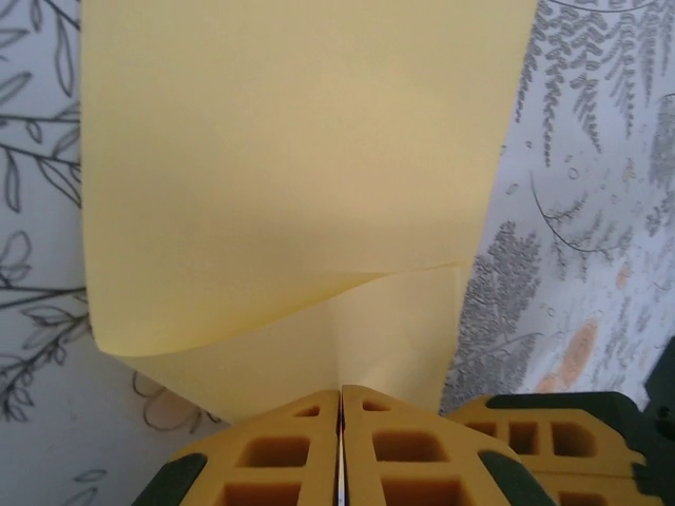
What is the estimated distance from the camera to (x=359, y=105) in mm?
84

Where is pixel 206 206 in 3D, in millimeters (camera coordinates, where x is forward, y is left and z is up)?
(69, 21, 8)

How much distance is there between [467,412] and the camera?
126mm

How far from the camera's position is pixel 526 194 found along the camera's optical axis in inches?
5.40

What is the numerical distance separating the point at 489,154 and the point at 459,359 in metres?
0.067

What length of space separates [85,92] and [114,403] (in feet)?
0.159

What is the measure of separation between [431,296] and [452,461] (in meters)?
0.059

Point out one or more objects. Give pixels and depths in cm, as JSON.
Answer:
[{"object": "yellow paper", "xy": [295, 158], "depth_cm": 7.8}]

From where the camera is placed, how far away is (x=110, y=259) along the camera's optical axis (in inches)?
2.45

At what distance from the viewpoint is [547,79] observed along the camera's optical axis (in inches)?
4.99

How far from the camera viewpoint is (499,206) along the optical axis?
128 mm

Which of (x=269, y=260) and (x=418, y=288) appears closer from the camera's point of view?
(x=269, y=260)

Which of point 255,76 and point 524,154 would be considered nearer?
point 255,76

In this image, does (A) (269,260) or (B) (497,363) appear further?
(B) (497,363)

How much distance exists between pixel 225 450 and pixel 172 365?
0.017 m

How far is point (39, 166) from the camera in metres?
0.054

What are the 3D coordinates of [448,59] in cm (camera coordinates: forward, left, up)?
(9.7, -2.7, 4.6)

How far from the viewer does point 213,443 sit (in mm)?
67
